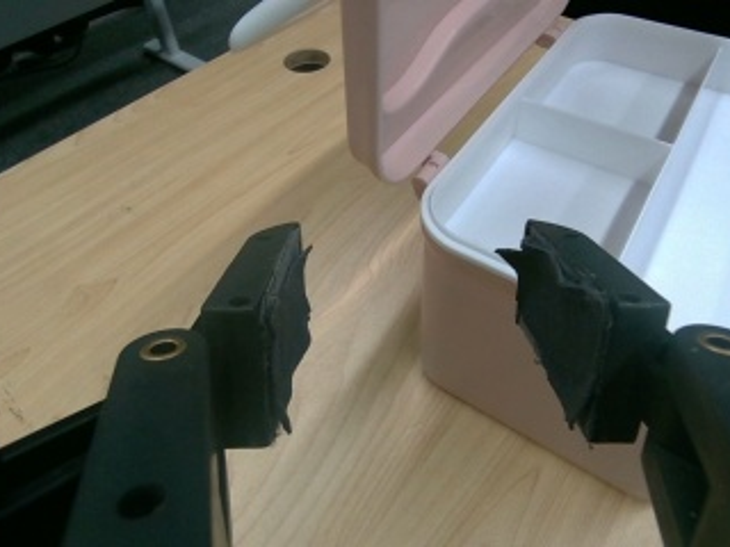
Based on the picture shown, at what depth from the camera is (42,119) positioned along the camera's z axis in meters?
1.603

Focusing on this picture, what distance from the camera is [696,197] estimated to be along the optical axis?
0.231m

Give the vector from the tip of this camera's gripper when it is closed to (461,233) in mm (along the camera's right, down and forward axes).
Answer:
(35, -13, 115)

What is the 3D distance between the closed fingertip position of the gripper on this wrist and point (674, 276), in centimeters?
15.5

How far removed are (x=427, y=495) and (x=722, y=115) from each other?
0.856 feet

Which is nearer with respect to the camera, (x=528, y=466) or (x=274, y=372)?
(x=274, y=372)

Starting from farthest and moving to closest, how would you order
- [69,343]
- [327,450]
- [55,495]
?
[69,343], [327,450], [55,495]

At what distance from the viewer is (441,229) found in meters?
0.192

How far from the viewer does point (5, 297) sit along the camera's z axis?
1.129ft

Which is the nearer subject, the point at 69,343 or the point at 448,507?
the point at 448,507

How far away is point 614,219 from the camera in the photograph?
22.6cm

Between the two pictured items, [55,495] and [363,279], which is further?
[363,279]

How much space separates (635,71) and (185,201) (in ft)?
1.073

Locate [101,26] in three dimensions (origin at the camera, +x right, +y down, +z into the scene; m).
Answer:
(-1.041, -0.980, 1.981)

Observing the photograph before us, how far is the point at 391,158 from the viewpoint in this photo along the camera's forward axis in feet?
0.653

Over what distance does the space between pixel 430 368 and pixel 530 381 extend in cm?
6.9

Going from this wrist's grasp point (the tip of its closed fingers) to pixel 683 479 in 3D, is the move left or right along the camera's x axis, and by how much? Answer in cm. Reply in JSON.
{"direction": "right", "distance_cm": 3.6}

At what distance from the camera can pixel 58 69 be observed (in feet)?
5.893

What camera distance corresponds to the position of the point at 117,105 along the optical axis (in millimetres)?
1639

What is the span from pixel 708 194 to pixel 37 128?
6.041ft

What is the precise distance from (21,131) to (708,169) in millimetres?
1862

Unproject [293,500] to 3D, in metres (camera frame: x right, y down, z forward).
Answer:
(-0.036, 0.116, 0.252)

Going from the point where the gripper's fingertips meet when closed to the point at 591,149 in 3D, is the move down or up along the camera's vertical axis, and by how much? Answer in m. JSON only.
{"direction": "up", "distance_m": 0.058}

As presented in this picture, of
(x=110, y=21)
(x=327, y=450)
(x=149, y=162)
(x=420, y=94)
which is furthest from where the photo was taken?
(x=110, y=21)

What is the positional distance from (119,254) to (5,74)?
6.187 feet

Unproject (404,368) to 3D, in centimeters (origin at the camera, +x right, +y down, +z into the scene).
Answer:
(2.4, 5.7, 29.6)

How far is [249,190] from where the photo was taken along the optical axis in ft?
1.318
